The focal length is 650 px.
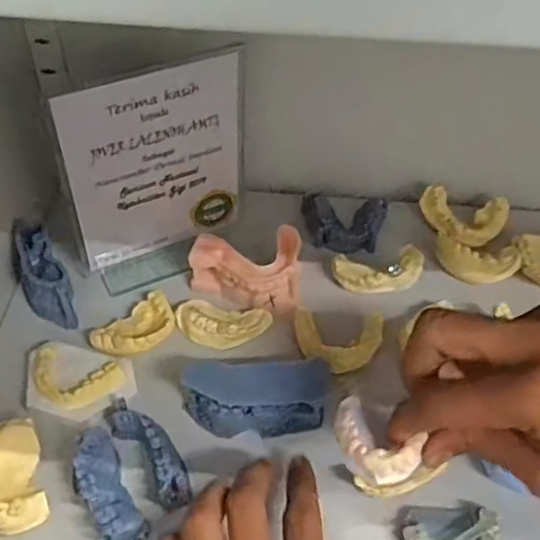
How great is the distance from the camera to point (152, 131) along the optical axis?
45.0 cm

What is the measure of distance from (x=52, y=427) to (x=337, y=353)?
20.0 centimetres

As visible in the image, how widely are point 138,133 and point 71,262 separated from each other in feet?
0.433

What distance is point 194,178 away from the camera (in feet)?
1.624

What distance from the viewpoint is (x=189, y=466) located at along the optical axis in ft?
1.421

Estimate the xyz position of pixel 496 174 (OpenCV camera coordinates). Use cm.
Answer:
(27.8, -11.7, 81.2)

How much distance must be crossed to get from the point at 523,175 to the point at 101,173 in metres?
0.543

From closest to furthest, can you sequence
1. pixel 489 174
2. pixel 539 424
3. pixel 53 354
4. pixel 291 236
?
pixel 539 424
pixel 53 354
pixel 291 236
pixel 489 174

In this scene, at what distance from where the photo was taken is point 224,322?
481 millimetres

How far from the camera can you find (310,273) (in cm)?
54.2

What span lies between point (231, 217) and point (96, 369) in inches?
6.72

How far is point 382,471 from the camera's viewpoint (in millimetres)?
331

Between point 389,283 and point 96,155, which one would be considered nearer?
point 96,155

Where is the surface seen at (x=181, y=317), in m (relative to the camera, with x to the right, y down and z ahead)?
(-0.066, 0.035, 0.485)

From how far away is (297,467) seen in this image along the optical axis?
399 mm

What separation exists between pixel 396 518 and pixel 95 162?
30.2 centimetres

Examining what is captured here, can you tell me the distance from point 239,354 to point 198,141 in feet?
0.519

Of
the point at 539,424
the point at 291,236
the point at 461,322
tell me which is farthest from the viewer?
the point at 291,236

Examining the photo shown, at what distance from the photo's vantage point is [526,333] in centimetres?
29.9

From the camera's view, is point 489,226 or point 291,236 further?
point 489,226

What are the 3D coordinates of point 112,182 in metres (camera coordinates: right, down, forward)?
(-0.112, -0.062, 0.462)

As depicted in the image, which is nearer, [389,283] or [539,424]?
[539,424]

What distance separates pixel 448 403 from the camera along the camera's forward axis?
30.0 cm
